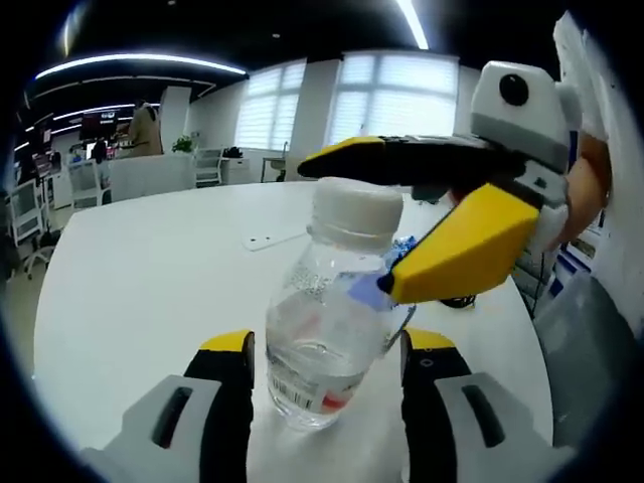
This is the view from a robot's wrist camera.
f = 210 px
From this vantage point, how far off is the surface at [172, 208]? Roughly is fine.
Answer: about 51 cm
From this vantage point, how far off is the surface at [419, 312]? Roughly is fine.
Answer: about 29 cm
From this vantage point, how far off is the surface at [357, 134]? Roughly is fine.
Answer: about 260 cm
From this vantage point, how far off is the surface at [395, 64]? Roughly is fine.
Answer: about 203 cm
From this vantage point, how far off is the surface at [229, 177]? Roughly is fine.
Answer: about 301 cm
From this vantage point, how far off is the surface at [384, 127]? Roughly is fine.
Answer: about 238 cm
